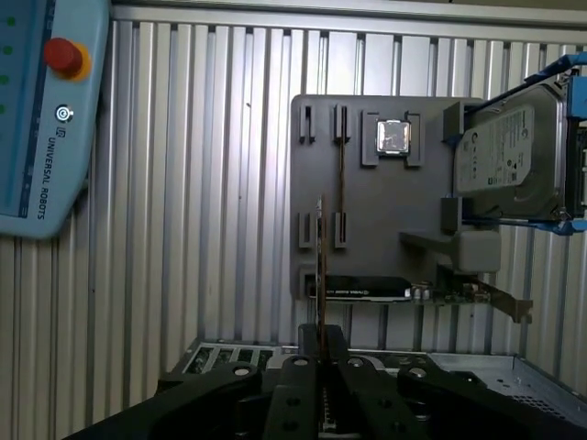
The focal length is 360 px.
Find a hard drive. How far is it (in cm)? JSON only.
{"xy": [518, 148], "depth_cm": 27.7}
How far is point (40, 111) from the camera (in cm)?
34.6
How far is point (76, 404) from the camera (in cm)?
39.2
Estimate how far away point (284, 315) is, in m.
0.390
